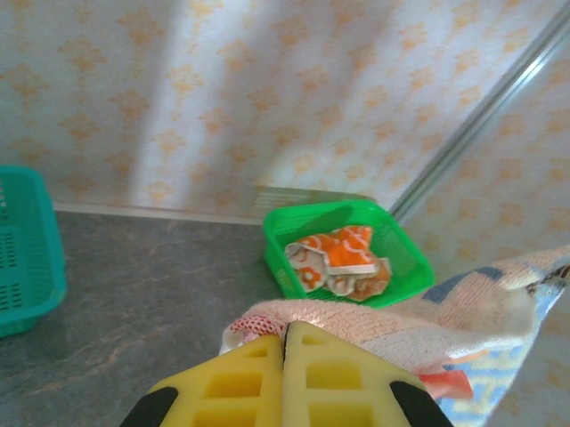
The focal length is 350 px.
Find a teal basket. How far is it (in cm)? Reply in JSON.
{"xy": [32, 279], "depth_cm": 51.3}
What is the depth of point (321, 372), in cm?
7.4
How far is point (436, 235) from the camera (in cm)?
87.7
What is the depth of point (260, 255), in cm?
75.4
